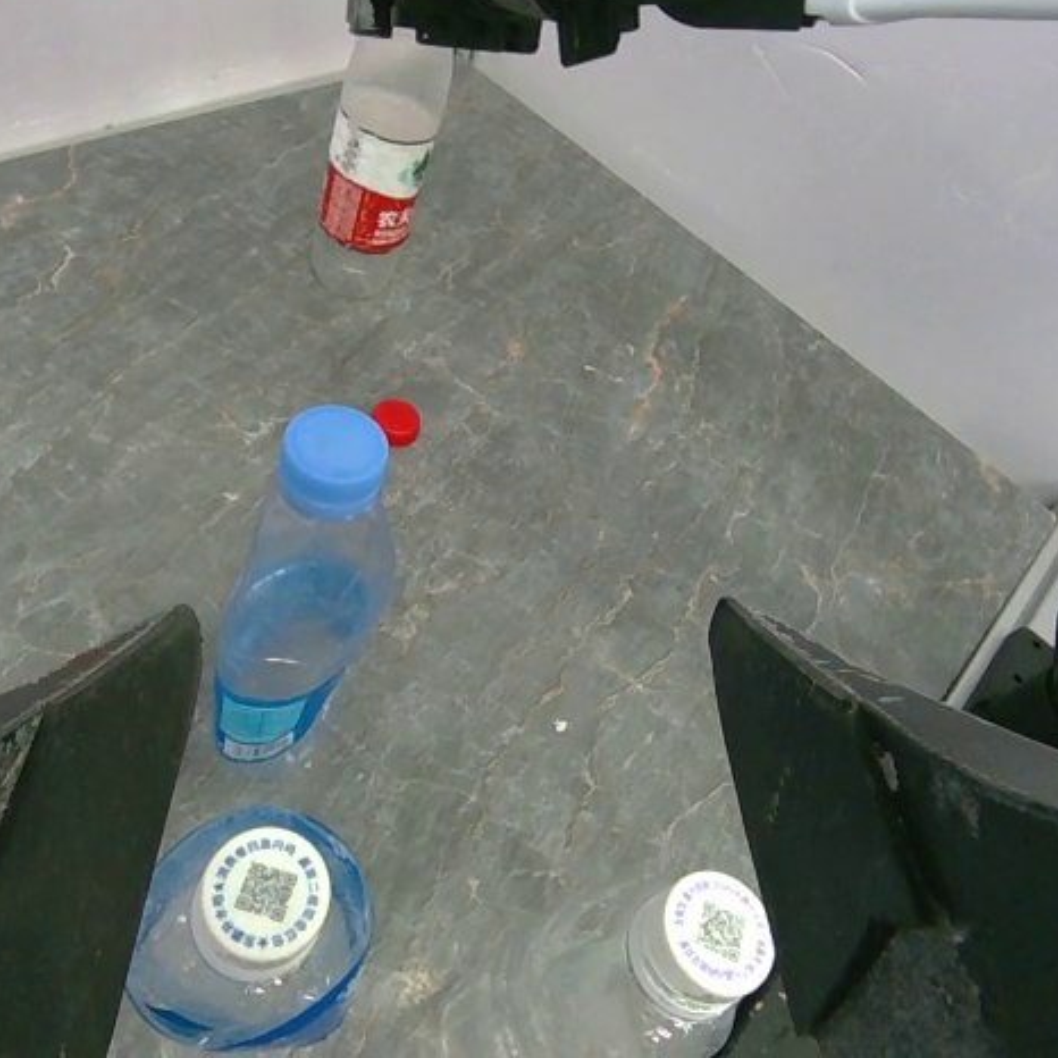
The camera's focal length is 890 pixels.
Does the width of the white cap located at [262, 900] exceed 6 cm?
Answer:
no
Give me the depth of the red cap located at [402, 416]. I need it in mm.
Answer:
569 mm
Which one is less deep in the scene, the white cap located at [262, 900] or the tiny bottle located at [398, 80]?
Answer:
the white cap
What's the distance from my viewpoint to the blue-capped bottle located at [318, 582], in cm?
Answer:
29.2 cm
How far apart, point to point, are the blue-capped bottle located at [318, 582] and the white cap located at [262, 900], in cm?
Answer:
11.4 cm
